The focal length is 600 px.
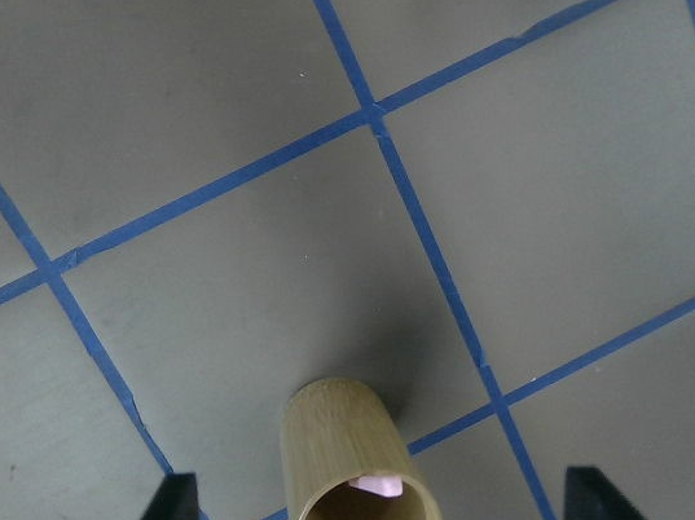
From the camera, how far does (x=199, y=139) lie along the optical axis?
386mm

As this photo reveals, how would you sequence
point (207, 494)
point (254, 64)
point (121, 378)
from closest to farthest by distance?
point (254, 64)
point (121, 378)
point (207, 494)

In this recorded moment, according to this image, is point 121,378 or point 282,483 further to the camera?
point 282,483

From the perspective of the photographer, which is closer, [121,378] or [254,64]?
[254,64]

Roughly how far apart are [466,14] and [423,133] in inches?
3.18

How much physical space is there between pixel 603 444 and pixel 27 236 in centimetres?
45.0

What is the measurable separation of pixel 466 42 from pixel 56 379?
35.6 centimetres

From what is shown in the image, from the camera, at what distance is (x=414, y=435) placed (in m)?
0.453

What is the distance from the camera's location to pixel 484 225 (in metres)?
0.429

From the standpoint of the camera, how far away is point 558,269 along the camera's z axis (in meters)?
0.444

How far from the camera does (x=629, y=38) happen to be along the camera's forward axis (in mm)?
419

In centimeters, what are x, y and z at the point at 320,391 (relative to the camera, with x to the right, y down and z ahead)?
(-1.9, 9.1, 41.5)

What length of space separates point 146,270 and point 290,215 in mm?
102

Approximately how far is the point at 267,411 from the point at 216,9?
272 millimetres

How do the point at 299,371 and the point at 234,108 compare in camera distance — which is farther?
the point at 299,371

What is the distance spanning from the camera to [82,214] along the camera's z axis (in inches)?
15.10

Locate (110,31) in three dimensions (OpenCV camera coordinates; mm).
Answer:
(-145, -140, 365)

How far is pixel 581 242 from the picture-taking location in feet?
1.453

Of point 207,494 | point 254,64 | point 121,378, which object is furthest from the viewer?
point 207,494

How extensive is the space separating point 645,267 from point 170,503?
422 mm

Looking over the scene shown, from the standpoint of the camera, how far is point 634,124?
1.416 ft

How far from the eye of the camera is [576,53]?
415mm

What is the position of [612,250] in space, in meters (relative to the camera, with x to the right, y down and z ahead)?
(0.195, -0.007, 0.448)
